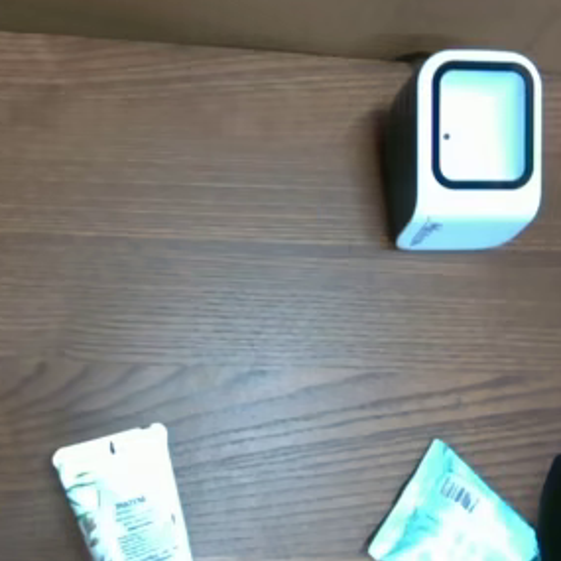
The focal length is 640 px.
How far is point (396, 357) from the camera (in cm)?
45.0
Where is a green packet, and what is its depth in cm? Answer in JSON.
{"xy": [455, 538], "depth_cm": 41.4}
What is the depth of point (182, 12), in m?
0.48
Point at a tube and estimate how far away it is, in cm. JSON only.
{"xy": [115, 469], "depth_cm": 38.1}
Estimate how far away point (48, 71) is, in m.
0.49
